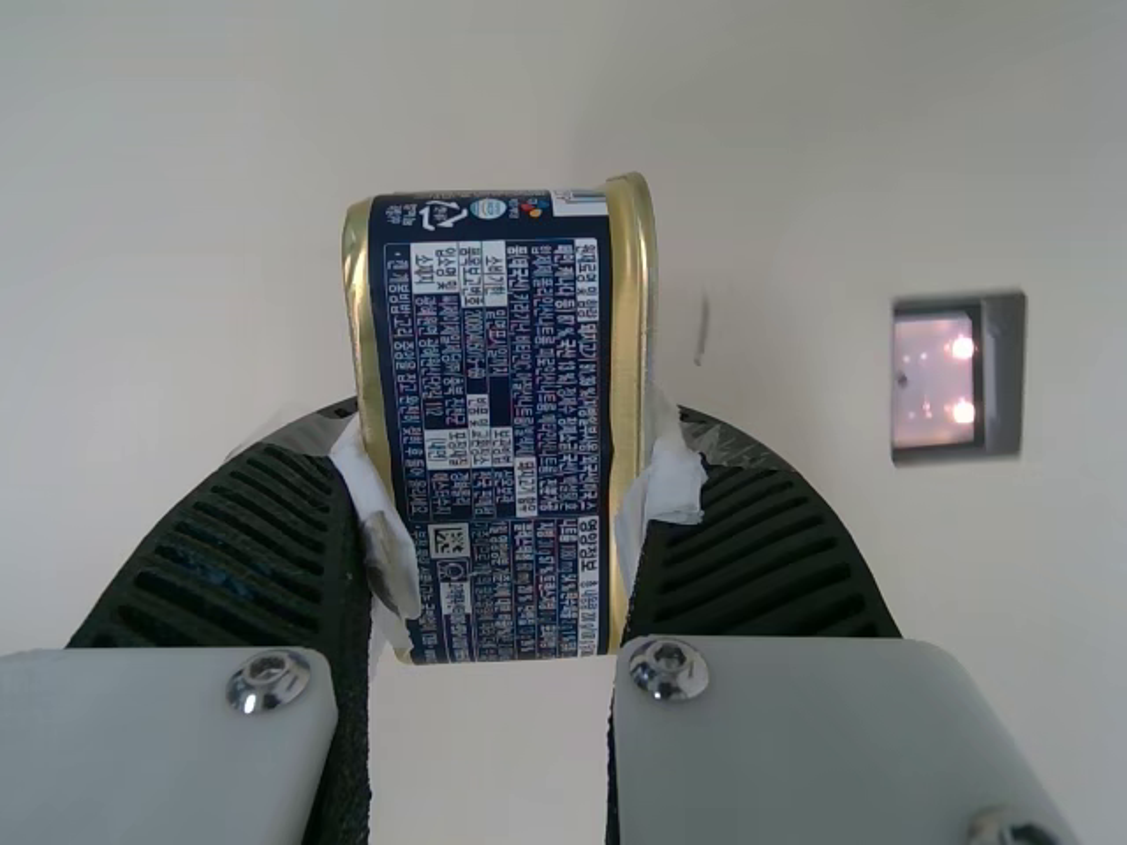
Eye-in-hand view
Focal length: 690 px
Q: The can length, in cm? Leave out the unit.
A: 7.7
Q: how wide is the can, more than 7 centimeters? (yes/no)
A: no
